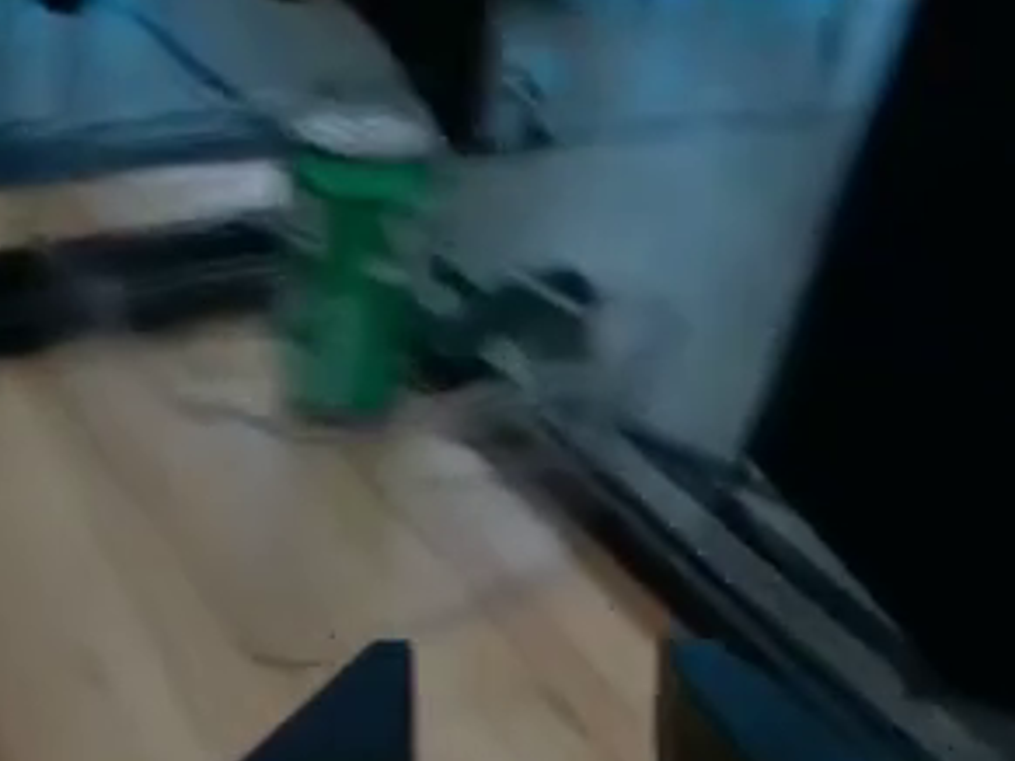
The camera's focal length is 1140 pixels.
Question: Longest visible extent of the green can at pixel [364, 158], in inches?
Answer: 5.2

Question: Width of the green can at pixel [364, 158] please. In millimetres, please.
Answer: 53

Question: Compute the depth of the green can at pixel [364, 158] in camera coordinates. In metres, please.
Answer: 0.437

